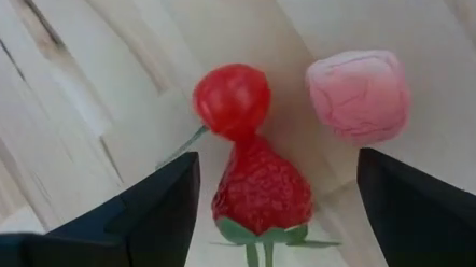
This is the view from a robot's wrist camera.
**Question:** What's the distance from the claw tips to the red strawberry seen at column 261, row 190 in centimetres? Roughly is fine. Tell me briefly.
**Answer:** 1 cm.

